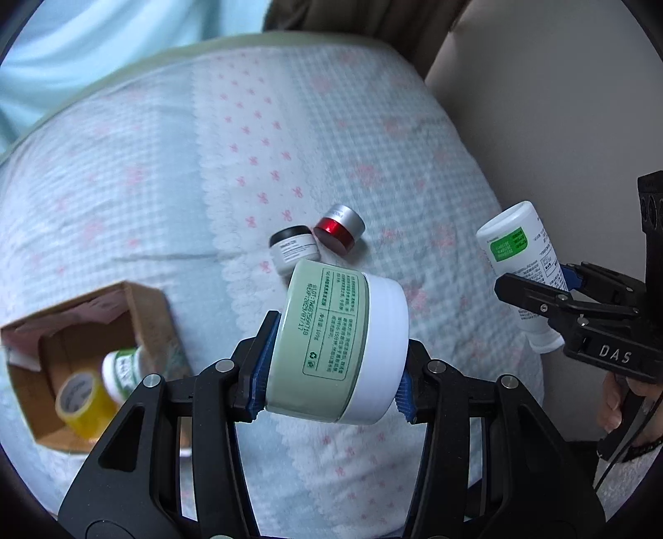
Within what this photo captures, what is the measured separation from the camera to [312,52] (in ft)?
1.309

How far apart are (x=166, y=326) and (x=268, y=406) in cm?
23.5

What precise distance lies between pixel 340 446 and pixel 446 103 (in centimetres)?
83.0

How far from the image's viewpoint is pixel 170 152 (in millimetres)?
298

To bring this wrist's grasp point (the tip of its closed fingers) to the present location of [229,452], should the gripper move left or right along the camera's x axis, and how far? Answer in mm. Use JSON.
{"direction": "left", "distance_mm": 25}

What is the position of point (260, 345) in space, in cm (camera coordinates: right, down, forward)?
(-2.6, 3.3, 8.6)

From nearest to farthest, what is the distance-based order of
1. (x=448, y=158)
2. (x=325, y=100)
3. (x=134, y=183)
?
(x=134, y=183) → (x=325, y=100) → (x=448, y=158)

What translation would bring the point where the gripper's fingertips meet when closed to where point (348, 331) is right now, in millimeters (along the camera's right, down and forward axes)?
(5, -10, -51)

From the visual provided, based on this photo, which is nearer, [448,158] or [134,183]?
[134,183]

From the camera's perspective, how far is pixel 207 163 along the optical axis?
0.308 meters

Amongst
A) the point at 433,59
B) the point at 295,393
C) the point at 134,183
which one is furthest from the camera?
the point at 433,59

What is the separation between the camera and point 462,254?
363 mm

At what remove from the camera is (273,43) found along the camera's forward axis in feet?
1.274

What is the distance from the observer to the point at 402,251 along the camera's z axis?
34.1cm

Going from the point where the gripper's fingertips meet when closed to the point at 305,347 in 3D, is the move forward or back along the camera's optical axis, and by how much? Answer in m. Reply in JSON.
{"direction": "back", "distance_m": 0.055}

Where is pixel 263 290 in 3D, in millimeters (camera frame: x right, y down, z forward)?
(-82, 41, 291)

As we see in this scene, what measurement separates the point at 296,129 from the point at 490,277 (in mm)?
391

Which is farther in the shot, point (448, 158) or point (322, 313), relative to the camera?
point (448, 158)

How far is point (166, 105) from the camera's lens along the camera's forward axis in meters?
0.310

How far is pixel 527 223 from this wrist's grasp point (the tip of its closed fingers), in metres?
0.160

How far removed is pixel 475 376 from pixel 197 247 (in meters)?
0.434

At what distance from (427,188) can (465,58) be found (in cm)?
47.4

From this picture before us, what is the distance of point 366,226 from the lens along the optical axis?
337 mm

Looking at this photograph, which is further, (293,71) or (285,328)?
(293,71)

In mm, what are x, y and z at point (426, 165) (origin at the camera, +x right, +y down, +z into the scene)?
(157, -151, 390)

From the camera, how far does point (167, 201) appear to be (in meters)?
0.284
